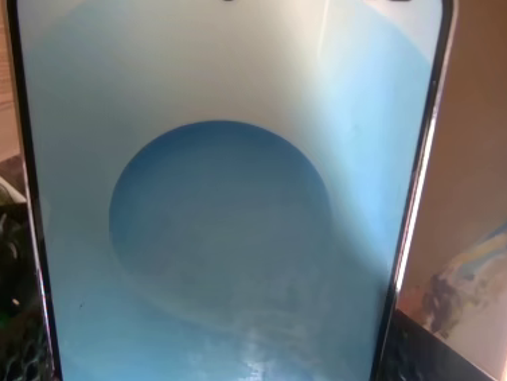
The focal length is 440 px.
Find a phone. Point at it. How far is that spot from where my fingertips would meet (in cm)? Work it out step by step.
Where the fingertips would meet: at (211, 328), depth ≈ 9.5 cm
Phone: at (229, 72), depth ≈ 7.3 cm
Forward = object depth − fingertip depth = 7.3 − 9.5 = -2.2 cm
Right of the fingertips ≈ 0.3 cm
Down from the fingertips ≈ -5.1 cm
Total distance = √(forward² + right² + down²) = √((-2.2)² + 0.3² + (-5.1)²) = 5.6 cm
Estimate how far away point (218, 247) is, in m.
0.08
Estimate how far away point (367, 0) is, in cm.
6.8
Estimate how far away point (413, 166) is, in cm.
7.7
